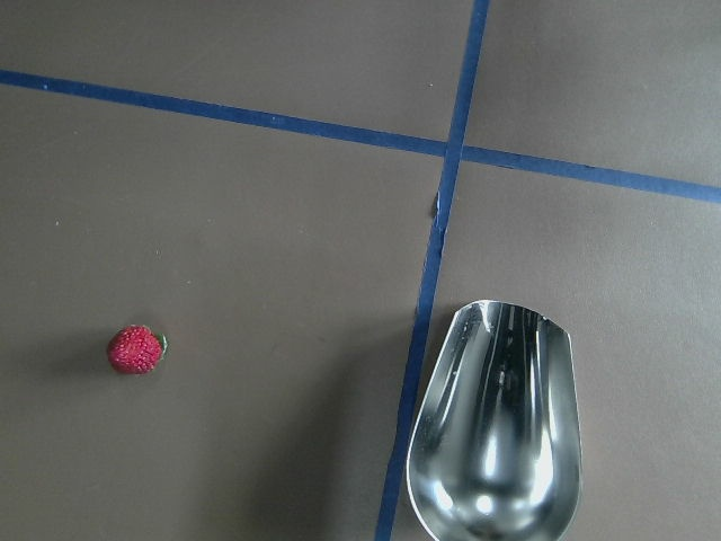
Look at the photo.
How wide is the strawberry from the gripper's point of view? In inches, please. Answer in JSON.
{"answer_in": 1.4}
